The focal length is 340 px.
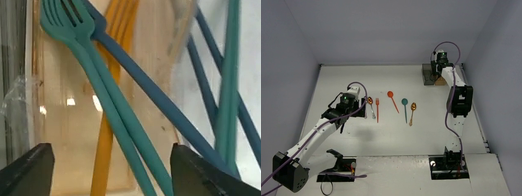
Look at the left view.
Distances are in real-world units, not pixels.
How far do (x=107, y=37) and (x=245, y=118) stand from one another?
3.99 inches

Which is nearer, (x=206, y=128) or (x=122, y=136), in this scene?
(x=122, y=136)

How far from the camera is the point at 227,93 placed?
0.209 metres

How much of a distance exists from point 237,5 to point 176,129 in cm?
10.9

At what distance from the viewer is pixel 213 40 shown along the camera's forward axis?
23.0cm

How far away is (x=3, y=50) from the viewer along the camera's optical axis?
0.202m

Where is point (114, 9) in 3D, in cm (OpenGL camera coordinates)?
(-1.1, 5.8, -22.3)

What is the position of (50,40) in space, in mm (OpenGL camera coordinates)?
(-51, 36, -211)

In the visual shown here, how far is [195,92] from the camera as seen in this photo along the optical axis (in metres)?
0.253

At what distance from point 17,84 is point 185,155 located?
0.307 ft

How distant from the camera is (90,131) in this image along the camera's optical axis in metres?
0.226

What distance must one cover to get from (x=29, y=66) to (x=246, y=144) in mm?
187

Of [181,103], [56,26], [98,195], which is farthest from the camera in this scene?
[181,103]

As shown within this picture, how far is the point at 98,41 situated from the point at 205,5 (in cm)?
9.3

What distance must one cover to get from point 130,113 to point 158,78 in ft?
0.103

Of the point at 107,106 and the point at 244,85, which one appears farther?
the point at 244,85

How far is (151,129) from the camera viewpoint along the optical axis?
0.646 feet

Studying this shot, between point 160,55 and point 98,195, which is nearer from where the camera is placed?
point 98,195

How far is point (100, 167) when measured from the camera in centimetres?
17.4

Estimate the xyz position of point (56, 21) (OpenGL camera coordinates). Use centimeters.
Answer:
(-4.3, 4.4, -19.3)

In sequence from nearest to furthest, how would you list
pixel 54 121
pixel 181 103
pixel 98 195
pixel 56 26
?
1. pixel 98 195
2. pixel 56 26
3. pixel 54 121
4. pixel 181 103

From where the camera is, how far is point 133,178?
0.239 meters

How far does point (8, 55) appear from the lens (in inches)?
8.00
